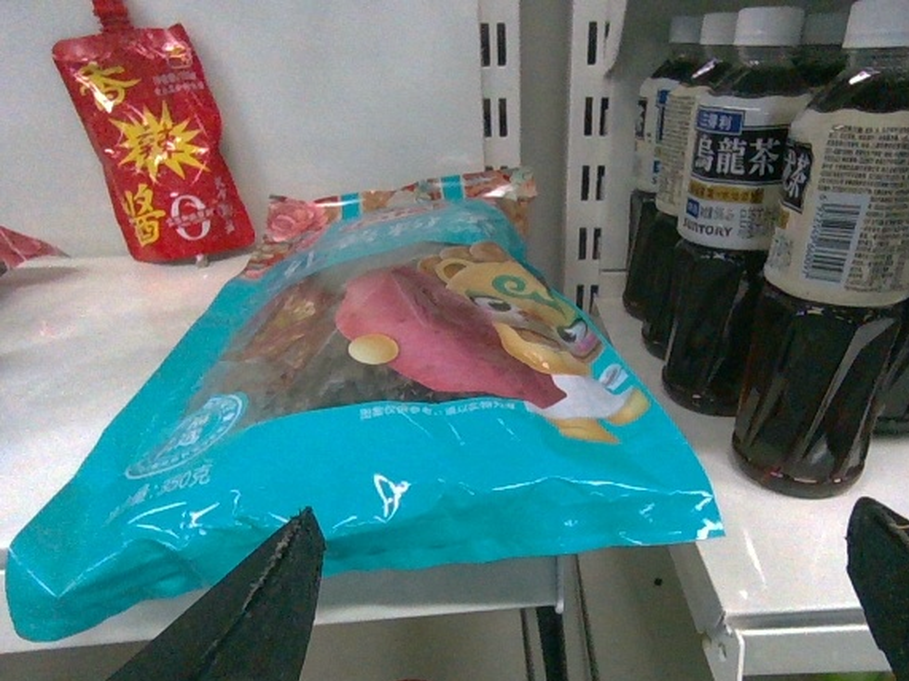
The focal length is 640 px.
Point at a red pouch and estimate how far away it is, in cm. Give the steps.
Position in the image: (148, 145)
Opposite edges: (96, 153), (215, 106)
Size in the image = sqrt((215 - 96)**2 + (153 - 106)**2) = 128 px
True size ~ 9.0 cm
Depth = focal length * true size / size in the image = 640 * 9.0 / 128 = 45.0 cm
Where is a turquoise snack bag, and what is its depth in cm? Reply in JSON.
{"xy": [365, 431], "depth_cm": 20.1}
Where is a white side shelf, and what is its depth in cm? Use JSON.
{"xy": [94, 319], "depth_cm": 39.3}
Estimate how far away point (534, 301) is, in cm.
29.1
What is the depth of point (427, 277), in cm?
29.2
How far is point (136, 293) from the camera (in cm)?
42.8
